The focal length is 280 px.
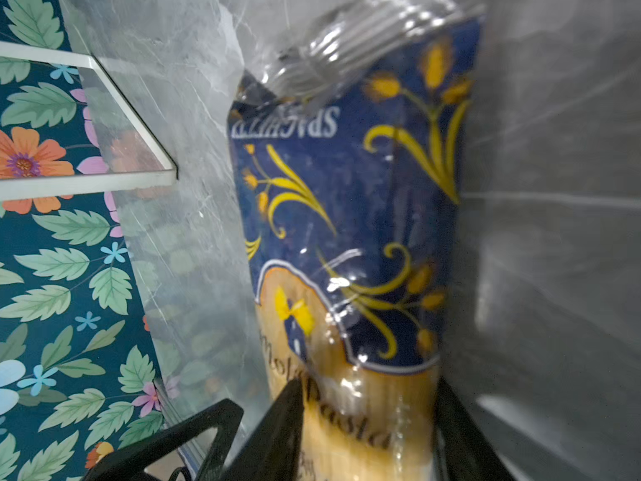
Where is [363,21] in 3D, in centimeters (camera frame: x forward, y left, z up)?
(8.0, -1.3, 6.0)

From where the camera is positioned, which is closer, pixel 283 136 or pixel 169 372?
pixel 283 136

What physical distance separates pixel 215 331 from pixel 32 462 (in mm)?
458

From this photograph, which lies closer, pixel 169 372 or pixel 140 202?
pixel 140 202

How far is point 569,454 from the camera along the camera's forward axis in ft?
0.212

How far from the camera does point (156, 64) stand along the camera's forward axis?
8.09 inches

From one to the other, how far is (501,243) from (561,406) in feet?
0.137

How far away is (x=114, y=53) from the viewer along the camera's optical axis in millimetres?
268

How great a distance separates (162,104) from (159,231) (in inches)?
5.03

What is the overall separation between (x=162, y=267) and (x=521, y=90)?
0.345m

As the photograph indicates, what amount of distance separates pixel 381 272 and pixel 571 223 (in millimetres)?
43

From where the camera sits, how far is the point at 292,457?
8.4cm

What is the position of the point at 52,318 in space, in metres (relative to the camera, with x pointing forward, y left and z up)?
(0.479, 0.380, -0.105)

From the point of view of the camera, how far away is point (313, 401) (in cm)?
8.9

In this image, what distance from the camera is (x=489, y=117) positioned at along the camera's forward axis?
0.199 ft

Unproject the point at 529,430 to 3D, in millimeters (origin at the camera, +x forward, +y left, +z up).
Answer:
(71, -58, -50)

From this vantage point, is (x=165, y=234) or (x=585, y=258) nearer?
(x=585, y=258)

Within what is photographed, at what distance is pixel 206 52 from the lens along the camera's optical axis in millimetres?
152

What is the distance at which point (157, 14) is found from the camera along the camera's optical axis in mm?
185

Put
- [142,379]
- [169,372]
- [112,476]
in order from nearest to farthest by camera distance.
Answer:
[112,476] < [169,372] < [142,379]

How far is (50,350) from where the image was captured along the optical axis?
18.98 inches

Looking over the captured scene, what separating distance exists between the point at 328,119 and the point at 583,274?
6.7cm

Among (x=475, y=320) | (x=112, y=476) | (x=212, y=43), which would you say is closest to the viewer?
(x=475, y=320)
